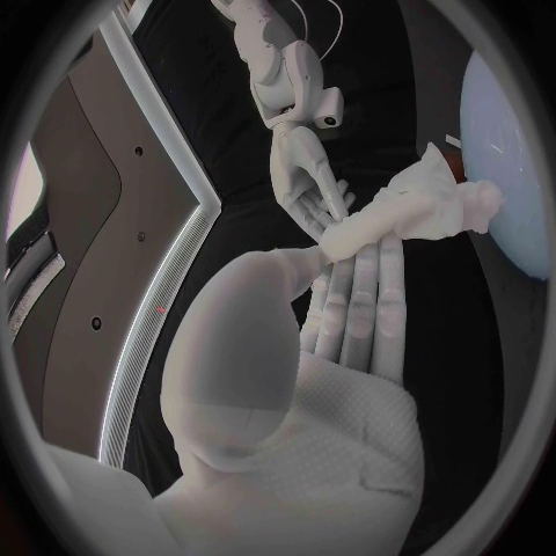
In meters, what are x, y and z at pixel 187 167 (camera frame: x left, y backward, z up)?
(0.881, -1.204, 0.858)

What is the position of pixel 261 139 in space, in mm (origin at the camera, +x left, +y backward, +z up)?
(150, -1089, 917)

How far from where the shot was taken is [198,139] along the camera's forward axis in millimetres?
1183

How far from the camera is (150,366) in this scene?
0.94 m

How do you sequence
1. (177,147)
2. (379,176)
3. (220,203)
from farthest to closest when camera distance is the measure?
(220,203) → (177,147) → (379,176)

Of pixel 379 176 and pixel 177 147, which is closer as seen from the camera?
pixel 379 176

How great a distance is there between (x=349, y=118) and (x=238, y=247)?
1.07 metres

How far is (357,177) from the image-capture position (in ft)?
2.80

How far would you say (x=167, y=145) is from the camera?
1.01 meters

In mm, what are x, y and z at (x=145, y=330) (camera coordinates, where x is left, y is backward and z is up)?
(1083, -972, -330)

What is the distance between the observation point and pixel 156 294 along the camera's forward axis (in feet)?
3.50

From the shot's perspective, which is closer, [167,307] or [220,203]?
[167,307]

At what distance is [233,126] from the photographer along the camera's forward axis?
3.477 feet

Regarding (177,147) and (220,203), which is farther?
(220,203)

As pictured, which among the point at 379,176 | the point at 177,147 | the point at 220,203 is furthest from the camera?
the point at 220,203

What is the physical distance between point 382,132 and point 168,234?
1757mm

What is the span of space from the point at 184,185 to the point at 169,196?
0.566 feet

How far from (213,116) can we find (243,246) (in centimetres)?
100.4

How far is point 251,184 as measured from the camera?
54.22 inches

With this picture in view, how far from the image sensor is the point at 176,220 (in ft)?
3.94

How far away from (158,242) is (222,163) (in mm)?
833

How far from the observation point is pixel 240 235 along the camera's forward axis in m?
1.18

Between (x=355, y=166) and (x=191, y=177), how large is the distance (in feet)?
4.66
